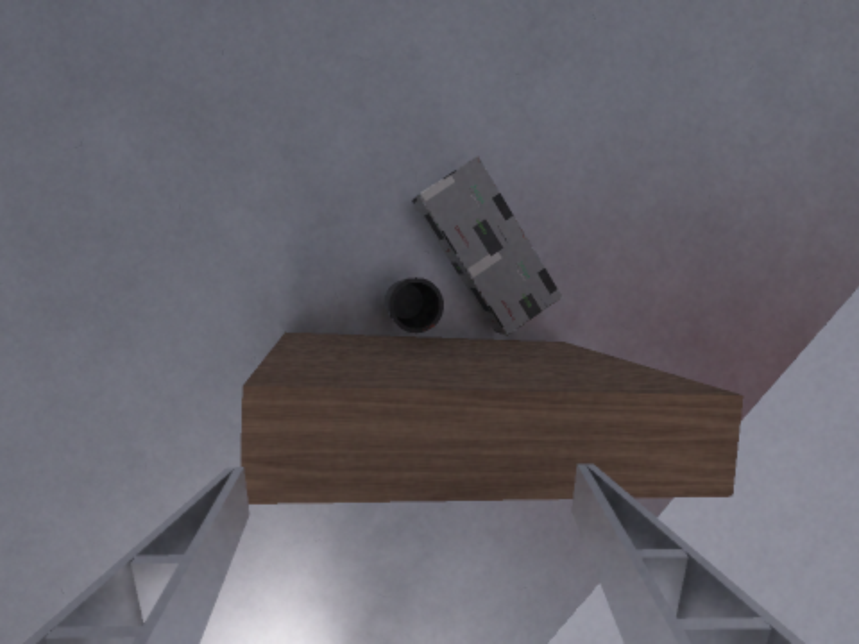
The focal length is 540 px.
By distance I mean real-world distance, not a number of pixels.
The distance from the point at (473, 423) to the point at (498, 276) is 17 centimeters.
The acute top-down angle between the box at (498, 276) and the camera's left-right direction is 57°.
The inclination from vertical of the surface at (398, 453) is 90°.
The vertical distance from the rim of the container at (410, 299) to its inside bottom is 5 centimeters.
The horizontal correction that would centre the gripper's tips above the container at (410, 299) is 4 centimeters.
